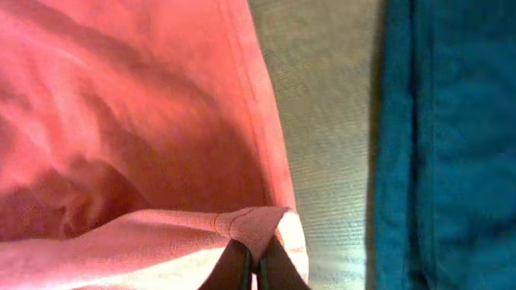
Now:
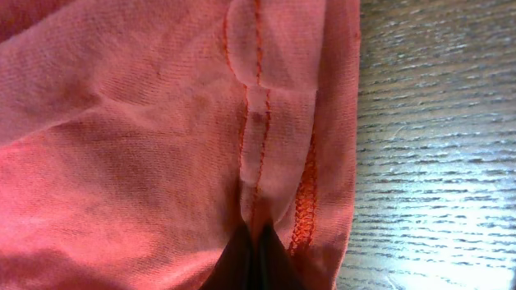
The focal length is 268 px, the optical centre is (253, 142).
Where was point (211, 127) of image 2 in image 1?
[217, 186]
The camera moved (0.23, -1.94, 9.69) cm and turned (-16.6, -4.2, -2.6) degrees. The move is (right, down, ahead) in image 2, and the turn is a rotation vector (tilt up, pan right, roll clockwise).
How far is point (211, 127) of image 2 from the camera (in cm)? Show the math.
In image 1: (217, 186)
Lens distortion: small
Without the rotation = (217, 186) rotated by (16.6, 4.2, 2.6) degrees = (237, 107)
Parallax in x = 237 - 211 = 26 px
Pixels from centre = 237 - 253 = -16 px
Depth = (focal length * move right - pixels from centre * move ahead) / parallax = (268 * 0.23 - (-16) * 9.69) / 26 = (61.64 - (-155.04)) / 26 = 216.68 / 26 = 8.3 cm
